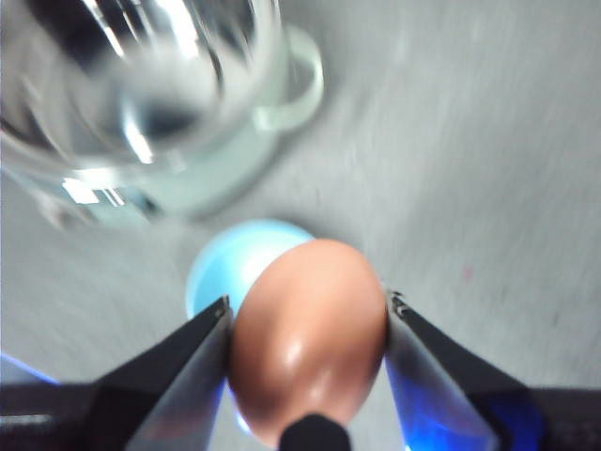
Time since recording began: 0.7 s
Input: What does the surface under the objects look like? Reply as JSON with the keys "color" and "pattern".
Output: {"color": "grey", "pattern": "mostly plain"}
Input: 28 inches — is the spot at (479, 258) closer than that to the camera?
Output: Yes.
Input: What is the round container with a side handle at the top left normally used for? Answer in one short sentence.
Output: It looks like a pot or cooker, which is normally used for cooking food.
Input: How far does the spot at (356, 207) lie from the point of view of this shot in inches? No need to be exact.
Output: 16
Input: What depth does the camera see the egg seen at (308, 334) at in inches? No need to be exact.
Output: 4
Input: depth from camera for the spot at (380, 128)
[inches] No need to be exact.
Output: 17
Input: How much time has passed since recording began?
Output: 0.7 s
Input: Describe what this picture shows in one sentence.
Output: A gripper holds a brown egg above a grey surface, with a light blue round object behind it and a pale green pot-like container at the top left.
